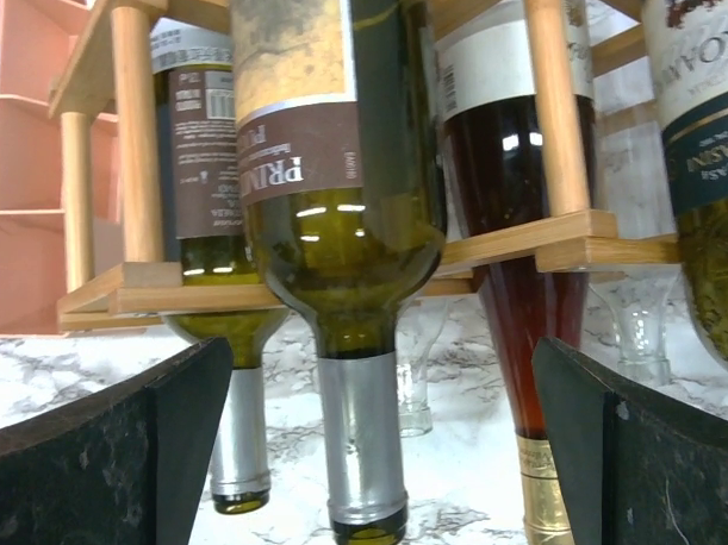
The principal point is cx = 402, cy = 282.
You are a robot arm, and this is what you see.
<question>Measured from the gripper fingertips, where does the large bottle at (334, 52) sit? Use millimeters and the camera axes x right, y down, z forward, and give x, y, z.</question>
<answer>(-15, -88, 5)</answer>
